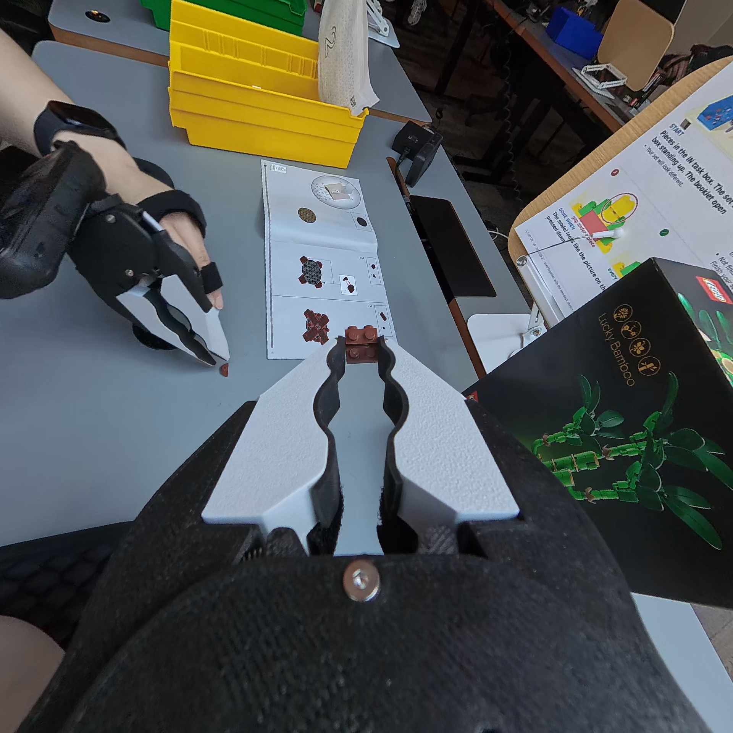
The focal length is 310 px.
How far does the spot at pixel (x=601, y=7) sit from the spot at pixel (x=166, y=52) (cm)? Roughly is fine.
They're about 297 cm apart.
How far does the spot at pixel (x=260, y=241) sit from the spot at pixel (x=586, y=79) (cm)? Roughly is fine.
They're about 200 cm apart.
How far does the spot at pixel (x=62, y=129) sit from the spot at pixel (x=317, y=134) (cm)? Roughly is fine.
They're about 37 cm apart.
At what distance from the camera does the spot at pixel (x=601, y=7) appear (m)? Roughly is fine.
Looks like 2.01 m.
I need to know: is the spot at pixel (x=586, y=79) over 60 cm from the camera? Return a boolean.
True
